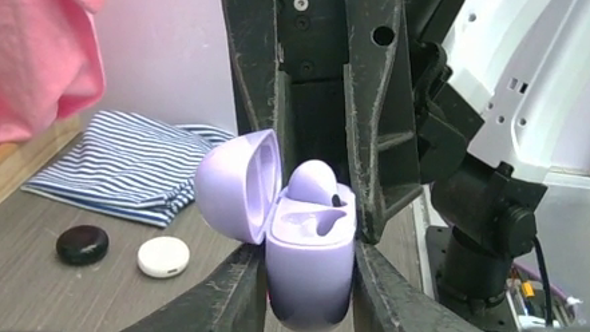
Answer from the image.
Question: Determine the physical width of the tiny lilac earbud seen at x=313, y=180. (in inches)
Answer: 0.5 inches

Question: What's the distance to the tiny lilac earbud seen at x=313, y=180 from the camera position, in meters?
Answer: 0.135 meters

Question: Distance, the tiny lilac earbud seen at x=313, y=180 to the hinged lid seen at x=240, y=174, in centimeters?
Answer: 2.4 centimeters

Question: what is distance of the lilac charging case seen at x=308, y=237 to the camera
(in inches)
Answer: 4.8 inches

